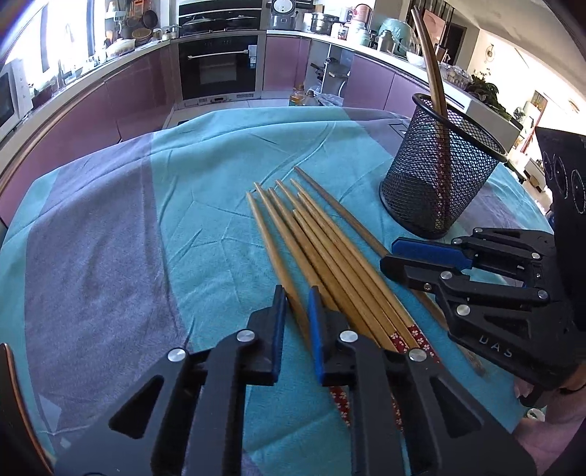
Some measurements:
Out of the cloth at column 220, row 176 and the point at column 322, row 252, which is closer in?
The point at column 322, row 252.
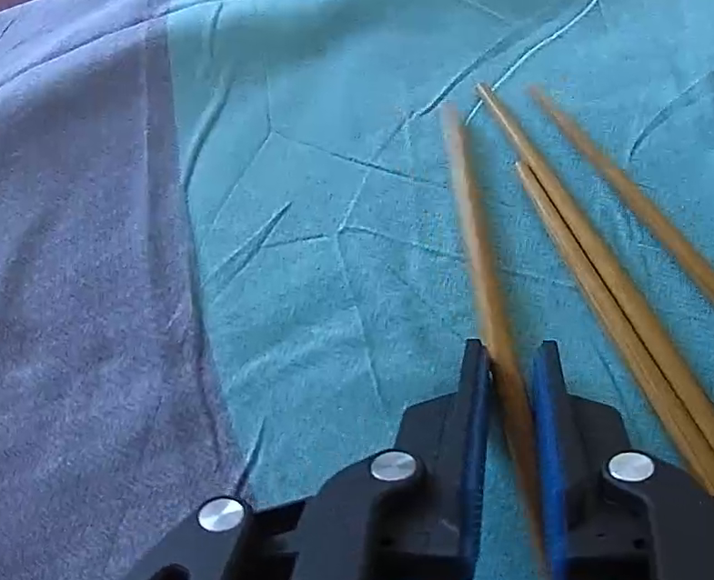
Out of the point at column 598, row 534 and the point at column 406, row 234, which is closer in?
The point at column 598, row 534.
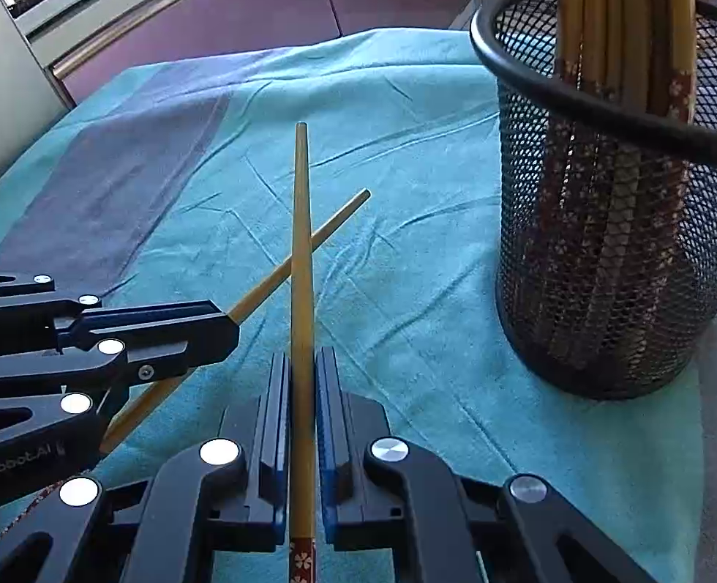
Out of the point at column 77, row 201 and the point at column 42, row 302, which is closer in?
The point at column 42, row 302.
